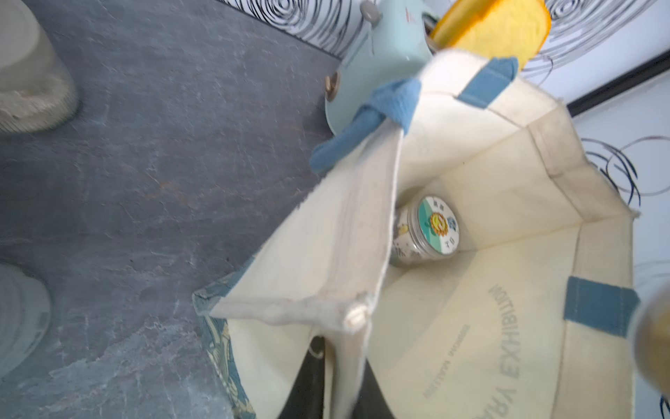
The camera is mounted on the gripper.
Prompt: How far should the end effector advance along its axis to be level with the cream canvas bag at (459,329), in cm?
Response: Approximately 10.4 cm

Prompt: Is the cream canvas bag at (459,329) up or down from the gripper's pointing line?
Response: Down

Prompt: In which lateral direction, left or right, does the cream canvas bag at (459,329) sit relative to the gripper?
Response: Right

